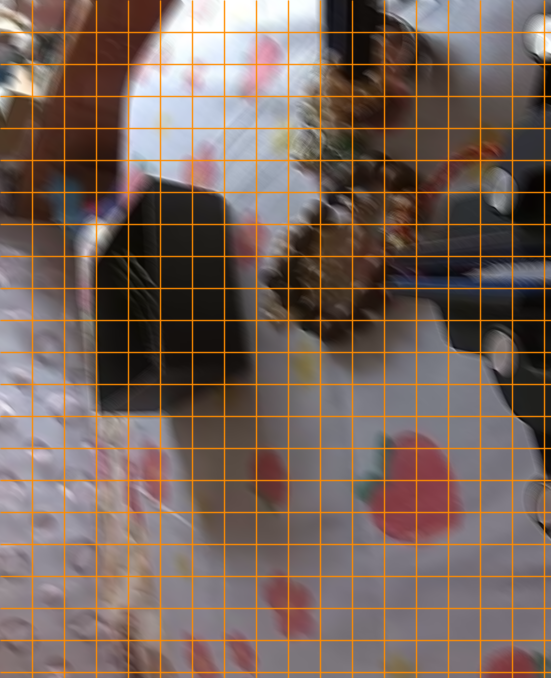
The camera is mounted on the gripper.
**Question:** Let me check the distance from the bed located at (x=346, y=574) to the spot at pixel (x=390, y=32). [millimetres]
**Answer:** About 262 mm.

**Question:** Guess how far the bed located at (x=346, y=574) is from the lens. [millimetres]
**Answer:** About 221 mm.

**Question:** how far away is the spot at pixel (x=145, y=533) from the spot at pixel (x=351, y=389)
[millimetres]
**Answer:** About 291 mm.

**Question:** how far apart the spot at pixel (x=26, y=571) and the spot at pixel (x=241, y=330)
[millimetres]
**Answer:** About 1972 mm.

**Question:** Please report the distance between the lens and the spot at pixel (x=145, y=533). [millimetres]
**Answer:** About 416 mm.

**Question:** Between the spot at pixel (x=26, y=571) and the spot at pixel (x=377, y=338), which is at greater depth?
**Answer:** The spot at pixel (x=26, y=571).

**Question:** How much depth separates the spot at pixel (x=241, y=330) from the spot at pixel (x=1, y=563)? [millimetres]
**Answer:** About 1326 mm.

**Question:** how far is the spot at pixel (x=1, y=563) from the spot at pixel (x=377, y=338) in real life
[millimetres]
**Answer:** About 2054 mm.

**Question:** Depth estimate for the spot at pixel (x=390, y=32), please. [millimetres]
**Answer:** About 194 mm.

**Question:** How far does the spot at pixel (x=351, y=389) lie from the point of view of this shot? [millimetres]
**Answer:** About 225 mm.

